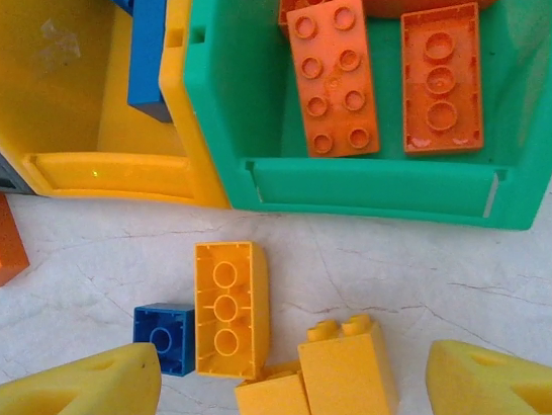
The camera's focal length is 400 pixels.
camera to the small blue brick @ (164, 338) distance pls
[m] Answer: About 0.203 metres.
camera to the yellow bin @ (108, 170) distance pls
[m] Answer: About 0.194 metres.
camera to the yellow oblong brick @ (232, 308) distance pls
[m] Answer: About 0.193 metres.
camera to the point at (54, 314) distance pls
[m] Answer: About 0.257 metres.
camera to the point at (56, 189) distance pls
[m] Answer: About 0.214 metres.
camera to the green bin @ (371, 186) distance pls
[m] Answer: About 0.152 metres.
